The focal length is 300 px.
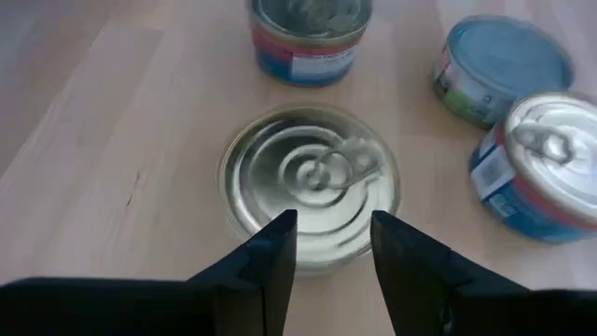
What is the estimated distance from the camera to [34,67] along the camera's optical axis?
0.202 m

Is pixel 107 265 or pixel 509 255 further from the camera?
pixel 509 255

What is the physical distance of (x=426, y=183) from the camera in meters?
0.186

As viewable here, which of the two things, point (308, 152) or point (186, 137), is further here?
point (186, 137)

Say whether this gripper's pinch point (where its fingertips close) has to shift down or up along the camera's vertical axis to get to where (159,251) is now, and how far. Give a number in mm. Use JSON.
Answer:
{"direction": "down", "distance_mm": 22}

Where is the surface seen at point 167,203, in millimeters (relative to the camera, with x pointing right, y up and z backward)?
(-73, -17, -165)

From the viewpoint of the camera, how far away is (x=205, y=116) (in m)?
0.195

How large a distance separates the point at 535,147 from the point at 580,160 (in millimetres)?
23

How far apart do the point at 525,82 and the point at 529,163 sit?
0.238ft

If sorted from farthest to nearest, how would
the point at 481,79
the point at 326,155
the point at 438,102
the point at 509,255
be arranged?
the point at 438,102 > the point at 481,79 > the point at 509,255 > the point at 326,155

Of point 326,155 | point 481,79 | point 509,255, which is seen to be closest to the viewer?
point 326,155

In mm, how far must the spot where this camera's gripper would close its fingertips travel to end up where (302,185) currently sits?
22

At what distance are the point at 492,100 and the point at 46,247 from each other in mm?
266

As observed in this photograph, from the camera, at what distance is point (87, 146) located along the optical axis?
0.177 m

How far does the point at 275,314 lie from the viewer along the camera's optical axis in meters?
0.080

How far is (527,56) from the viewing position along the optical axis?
0.671 feet

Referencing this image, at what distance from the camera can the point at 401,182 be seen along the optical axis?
0.606ft

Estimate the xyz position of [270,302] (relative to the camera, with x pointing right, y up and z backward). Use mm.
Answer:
(-7, -31, -71)

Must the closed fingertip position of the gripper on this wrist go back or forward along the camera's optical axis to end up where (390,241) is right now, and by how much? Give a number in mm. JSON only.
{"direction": "back", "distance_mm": 25}

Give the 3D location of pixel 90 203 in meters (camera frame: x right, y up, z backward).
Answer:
(-0.114, -0.017, -0.161)

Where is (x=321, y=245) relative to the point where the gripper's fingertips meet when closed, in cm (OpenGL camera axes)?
(-0.2, -0.9, -0.5)

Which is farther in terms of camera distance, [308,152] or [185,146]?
[185,146]

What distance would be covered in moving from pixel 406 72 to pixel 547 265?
0.155 metres

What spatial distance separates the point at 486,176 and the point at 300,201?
120 mm

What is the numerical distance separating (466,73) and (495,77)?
1.8cm

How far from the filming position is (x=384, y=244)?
0.290ft

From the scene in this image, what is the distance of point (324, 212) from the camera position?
0.120 meters
